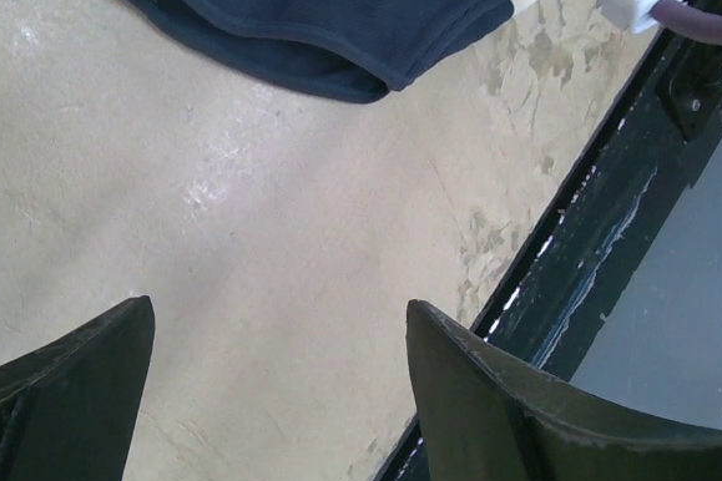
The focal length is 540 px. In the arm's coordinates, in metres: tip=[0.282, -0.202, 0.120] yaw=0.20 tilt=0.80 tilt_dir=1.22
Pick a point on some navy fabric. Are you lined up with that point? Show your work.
Navy fabric: pixel (329, 5)
Going straight down, the gripper lands at: (170, 235)
Gap right in the image ≈ 0.074 m
Gap up in the image ≈ 0.105 m
Image right, in the arm's axes = (cos(yaw), sin(yaw)) = (cos(0.20), sin(0.20)) = (0.980, 0.199)
Image up, in the arm's axes = (-sin(yaw), cos(yaw)) = (-0.199, 0.980)
Move = gap right × image right + gap up × image up = 0.074 × (0.980, 0.199) + 0.105 × (-0.199, 0.980) = (0.052, 0.118) m
Goal = tip + move = (0.282, -0.202) + (0.052, 0.118) = (0.334, -0.084) m
Distance to move = √(0.052² + 0.118²) = 0.129 m
Lined up (within 0.02 m)? 0.129 ≥ 0.02, so no
